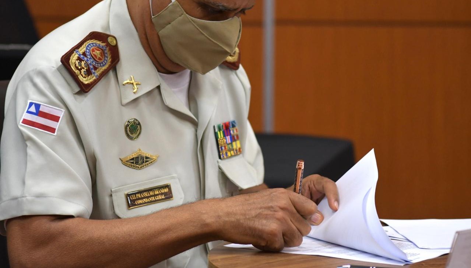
> Before I do anything, I need to know how wide the copper colored pen at (299,176) is.
1 cm
> Quick question, how long is the name tag at (149,195)?
8 cm
> How much distance lies between the copper colored pen at (299,176) and the name tag at (149,195), point to point?
27 cm
